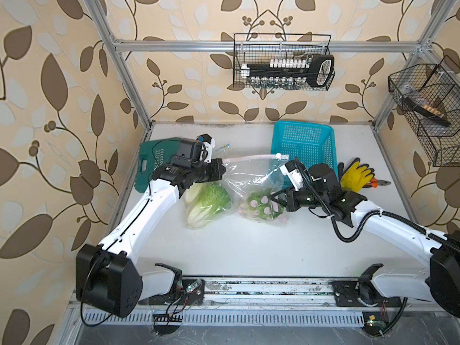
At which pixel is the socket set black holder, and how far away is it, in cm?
(317, 70), 84.9 cm
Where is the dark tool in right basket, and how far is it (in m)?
(408, 102), 0.773 m
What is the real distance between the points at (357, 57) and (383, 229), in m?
0.731
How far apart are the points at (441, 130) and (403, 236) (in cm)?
45.4
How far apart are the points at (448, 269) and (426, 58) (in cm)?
81.6
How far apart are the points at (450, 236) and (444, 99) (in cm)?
55.2
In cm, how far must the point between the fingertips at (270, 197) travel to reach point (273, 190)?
2.7
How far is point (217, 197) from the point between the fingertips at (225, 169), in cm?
11.6
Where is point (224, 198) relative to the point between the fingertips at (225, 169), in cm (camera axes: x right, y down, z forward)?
-0.5, 11.1, 4.6
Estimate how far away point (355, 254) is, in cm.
80.9
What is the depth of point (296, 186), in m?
0.717
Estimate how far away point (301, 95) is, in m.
1.139
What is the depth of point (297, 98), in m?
1.151
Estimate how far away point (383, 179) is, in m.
1.017
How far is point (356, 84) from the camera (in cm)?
108.6
